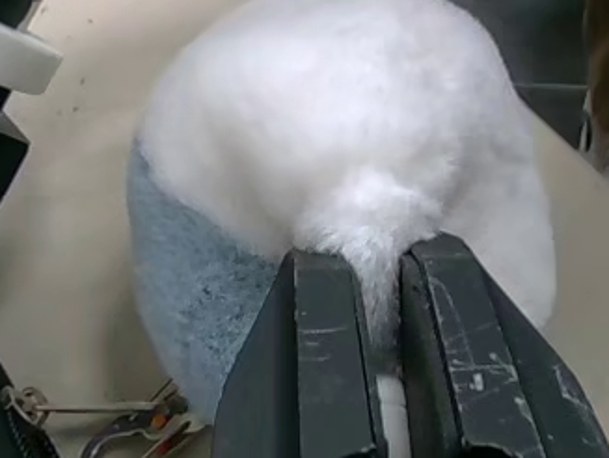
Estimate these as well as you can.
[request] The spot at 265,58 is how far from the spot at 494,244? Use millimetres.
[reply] 41 mm
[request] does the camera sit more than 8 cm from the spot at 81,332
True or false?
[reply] True
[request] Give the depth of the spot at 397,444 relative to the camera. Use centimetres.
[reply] 7.5 cm
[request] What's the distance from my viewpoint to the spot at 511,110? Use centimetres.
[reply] 11.2 cm
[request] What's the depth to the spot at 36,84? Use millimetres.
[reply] 121 mm
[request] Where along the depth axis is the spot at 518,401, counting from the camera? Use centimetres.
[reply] 6.7 cm
